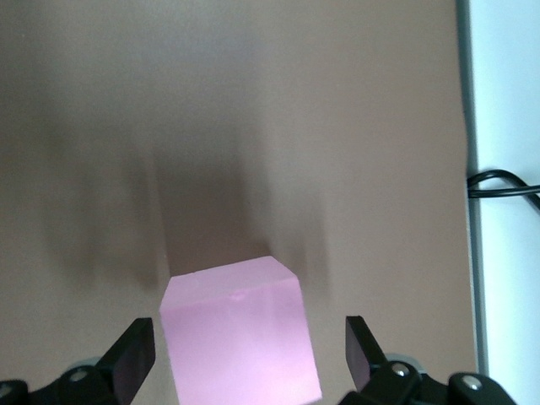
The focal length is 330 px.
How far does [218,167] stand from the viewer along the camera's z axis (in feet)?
0.646

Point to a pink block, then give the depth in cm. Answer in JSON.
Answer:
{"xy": [240, 337], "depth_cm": 13.9}

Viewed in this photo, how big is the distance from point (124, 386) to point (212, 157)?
0.406ft

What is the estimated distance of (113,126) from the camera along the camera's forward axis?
0.183 meters

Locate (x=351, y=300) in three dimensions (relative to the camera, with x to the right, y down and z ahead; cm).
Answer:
(5.3, 6.4, 21.6)

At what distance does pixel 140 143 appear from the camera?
0.613ft

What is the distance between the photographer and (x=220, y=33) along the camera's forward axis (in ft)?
0.648

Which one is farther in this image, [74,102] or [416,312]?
[416,312]

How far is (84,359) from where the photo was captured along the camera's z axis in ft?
0.587

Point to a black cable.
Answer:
(498, 193)

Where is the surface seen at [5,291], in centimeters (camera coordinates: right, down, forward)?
(-14.1, 4.6, 17.1)

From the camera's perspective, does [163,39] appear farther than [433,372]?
No

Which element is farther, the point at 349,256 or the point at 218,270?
the point at 349,256

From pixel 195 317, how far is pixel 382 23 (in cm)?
22.1

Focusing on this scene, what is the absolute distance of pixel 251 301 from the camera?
0.141m

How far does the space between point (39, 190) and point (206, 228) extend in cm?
9.2

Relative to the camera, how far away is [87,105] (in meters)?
0.180

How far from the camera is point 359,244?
0.714ft

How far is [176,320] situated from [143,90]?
130 millimetres
